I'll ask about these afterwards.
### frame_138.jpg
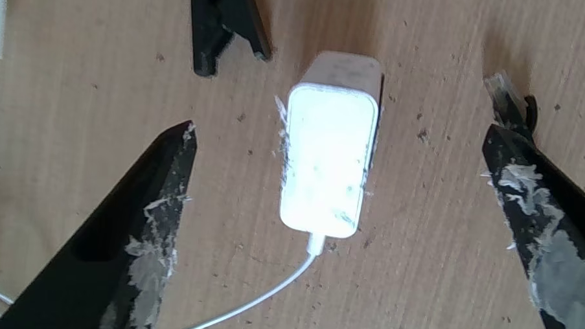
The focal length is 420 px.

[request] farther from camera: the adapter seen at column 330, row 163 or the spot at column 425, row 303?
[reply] The spot at column 425, row 303
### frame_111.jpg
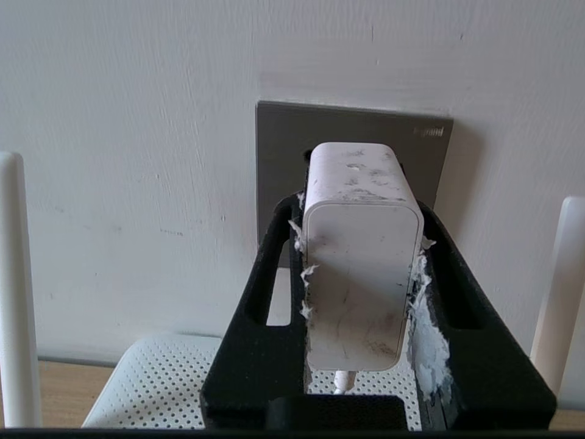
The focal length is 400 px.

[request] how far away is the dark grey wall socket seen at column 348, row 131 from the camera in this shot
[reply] 0.176 m
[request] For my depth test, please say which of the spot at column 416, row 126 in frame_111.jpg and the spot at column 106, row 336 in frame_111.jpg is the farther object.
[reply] The spot at column 106, row 336 in frame_111.jpg
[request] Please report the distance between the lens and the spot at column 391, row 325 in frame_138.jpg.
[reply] 0.205 m
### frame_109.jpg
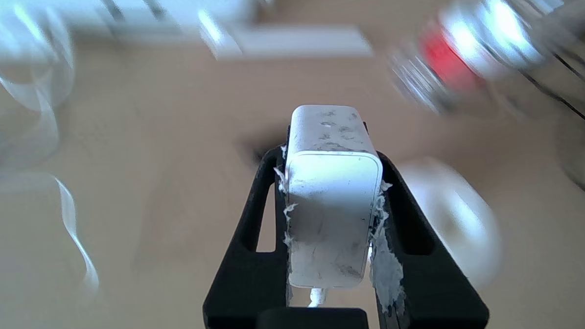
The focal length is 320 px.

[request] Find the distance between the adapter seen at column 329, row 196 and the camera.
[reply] 0.102 m
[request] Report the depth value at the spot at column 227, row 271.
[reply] 0.075 m
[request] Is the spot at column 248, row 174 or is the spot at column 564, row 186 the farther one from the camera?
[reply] The spot at column 564, row 186
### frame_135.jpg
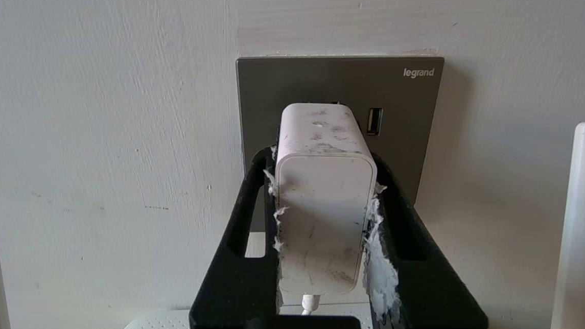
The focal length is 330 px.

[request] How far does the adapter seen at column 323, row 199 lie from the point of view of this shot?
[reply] 0.099 m
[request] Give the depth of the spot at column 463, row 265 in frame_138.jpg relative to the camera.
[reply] 0.194 m
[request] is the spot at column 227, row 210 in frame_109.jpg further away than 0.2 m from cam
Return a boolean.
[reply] True
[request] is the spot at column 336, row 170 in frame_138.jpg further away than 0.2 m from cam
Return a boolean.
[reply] False
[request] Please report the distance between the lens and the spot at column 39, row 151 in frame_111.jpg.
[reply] 0.209 m
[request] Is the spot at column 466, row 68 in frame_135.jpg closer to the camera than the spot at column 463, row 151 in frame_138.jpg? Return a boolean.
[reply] True
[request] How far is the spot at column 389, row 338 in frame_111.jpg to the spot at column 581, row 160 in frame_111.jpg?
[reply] 0.142 m
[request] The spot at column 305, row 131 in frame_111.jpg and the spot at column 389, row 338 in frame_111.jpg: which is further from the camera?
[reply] The spot at column 305, row 131 in frame_111.jpg
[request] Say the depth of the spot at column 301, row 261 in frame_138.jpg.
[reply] 0.204 m
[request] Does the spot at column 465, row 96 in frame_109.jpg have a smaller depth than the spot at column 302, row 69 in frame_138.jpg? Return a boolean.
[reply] False
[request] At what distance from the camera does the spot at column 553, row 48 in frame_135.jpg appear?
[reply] 0.146 m
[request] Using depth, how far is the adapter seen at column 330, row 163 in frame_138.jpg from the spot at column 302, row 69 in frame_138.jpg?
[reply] 0.067 m
